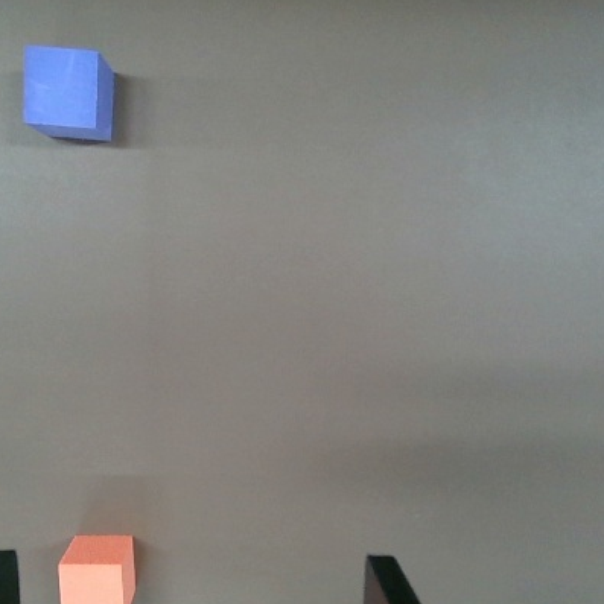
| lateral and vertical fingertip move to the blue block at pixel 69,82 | left by 0.12 m, up by 0.24 m |
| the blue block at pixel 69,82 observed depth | 0.47 m |
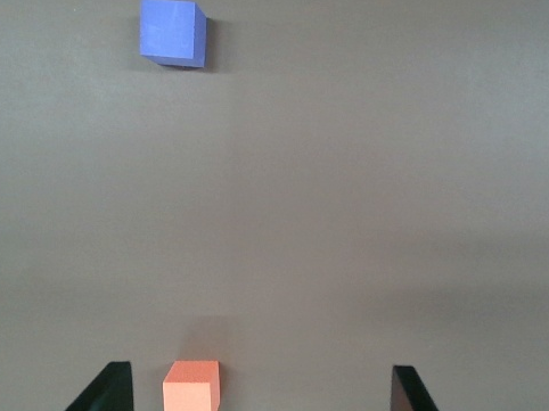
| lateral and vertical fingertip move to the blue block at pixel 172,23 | left by 0.12 m, up by 0.23 m |
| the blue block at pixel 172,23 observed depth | 0.48 m |
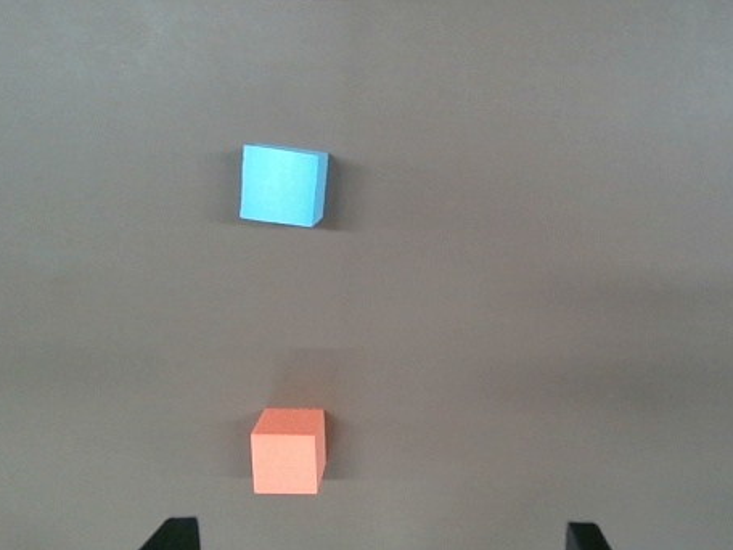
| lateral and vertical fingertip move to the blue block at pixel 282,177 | left by 0.11 m, up by 0.13 m |
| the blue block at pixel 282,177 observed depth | 0.51 m |
